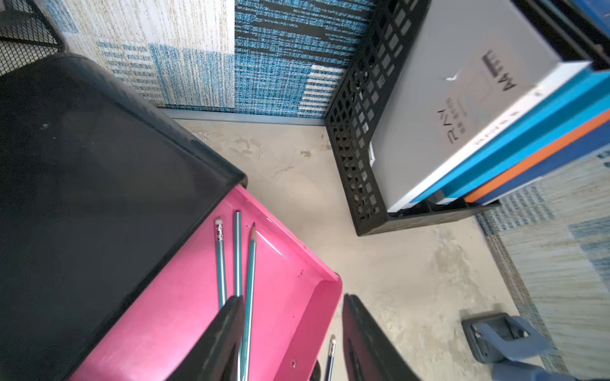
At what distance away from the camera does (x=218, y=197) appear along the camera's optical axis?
0.518ft

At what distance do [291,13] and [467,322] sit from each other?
1.769 feet

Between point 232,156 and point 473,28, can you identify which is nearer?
point 473,28

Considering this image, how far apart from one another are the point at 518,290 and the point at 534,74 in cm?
47.9

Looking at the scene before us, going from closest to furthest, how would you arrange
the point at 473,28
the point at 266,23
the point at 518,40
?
1. the point at 518,40
2. the point at 473,28
3. the point at 266,23

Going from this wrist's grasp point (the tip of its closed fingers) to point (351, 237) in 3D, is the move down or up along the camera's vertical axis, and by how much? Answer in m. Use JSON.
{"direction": "down", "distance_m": 0.036}

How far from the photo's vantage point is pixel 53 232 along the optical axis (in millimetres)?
125

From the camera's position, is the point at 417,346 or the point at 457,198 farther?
the point at 457,198

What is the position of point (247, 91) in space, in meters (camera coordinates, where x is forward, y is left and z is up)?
(0.415, 0.097, 0.171)

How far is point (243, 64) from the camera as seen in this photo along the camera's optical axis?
37.0cm

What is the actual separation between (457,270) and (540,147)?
0.259m

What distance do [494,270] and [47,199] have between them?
634 mm

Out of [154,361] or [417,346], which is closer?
[154,361]

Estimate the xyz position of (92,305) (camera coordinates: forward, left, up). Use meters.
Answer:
(0.116, 0.111, -0.061)

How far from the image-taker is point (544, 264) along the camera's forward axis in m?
0.413

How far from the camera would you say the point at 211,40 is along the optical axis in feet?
1.086

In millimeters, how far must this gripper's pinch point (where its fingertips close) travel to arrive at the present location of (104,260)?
118

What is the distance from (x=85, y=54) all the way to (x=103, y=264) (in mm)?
362

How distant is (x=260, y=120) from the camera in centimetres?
44.6

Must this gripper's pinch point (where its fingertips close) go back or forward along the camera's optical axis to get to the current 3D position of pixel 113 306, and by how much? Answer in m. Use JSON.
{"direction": "forward", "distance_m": 0.022}

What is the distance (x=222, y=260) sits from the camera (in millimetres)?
194

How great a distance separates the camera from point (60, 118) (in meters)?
0.153

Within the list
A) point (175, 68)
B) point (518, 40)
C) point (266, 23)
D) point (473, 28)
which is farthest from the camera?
point (175, 68)

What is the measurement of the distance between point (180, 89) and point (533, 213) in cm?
71.8

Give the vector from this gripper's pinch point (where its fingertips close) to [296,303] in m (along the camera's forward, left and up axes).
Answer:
(0.127, 0.000, -0.065)

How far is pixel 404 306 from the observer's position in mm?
349

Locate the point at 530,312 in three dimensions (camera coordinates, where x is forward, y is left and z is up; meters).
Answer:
(0.412, -0.451, -0.229)
